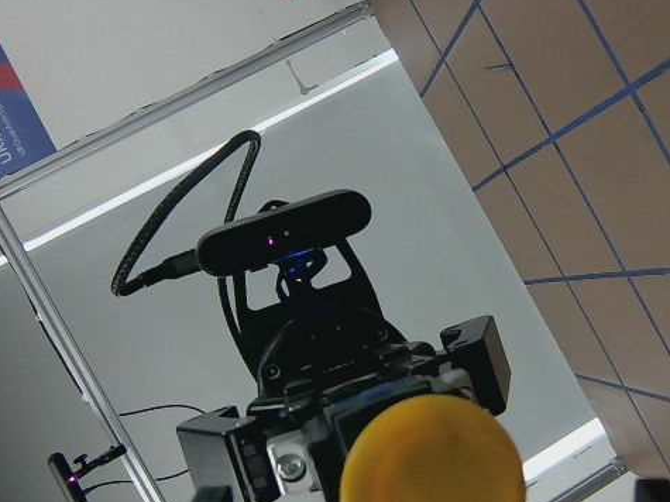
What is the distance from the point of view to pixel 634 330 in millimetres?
1070

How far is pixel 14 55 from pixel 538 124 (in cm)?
230.2

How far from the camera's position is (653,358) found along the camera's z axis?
105.3cm

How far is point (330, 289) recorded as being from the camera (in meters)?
0.310

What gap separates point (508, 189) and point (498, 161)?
0.212ft

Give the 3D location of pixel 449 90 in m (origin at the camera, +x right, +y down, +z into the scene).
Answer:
(0.229, -0.321, 1.297)

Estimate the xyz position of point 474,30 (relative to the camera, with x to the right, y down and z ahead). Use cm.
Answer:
(22.9, -36.2, 105.8)

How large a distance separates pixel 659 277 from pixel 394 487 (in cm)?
87.1

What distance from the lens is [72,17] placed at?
262.5cm

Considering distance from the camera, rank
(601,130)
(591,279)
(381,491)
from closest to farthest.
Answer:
(381,491)
(601,130)
(591,279)

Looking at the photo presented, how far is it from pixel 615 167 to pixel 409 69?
702mm

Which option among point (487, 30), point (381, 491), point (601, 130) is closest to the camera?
point (381, 491)

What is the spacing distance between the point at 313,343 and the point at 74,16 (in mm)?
2707

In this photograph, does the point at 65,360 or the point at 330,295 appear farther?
the point at 65,360

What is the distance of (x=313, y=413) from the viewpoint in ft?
0.715

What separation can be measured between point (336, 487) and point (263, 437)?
3.8 cm

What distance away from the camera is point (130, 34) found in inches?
103.56

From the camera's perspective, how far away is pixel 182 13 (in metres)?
2.634

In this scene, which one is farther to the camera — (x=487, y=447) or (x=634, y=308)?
(x=634, y=308)

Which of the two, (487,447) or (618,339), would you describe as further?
(618,339)

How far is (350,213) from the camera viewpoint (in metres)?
0.321

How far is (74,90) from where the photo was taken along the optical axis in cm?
263.0

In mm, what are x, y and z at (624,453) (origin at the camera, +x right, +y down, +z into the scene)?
(659, 463, 1437)
